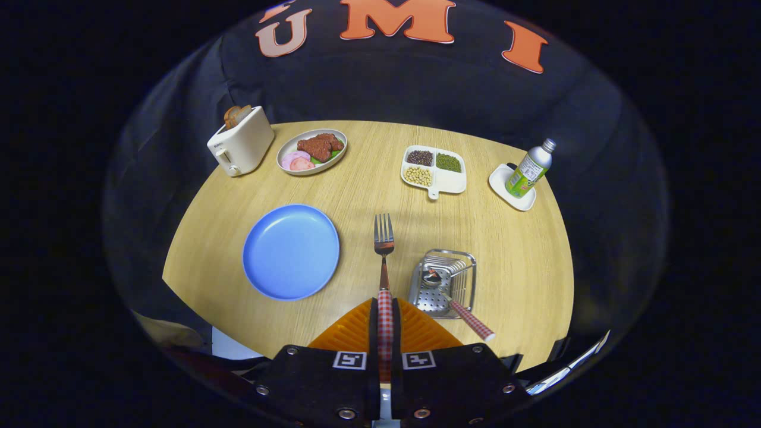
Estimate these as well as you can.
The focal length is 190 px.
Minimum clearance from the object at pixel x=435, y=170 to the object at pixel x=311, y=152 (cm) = 15
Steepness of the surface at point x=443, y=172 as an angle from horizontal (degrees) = 3
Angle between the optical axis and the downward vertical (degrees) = 29
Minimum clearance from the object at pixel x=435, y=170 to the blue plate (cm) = 18
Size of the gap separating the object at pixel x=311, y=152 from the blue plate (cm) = 10
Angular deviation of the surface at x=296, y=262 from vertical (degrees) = 90
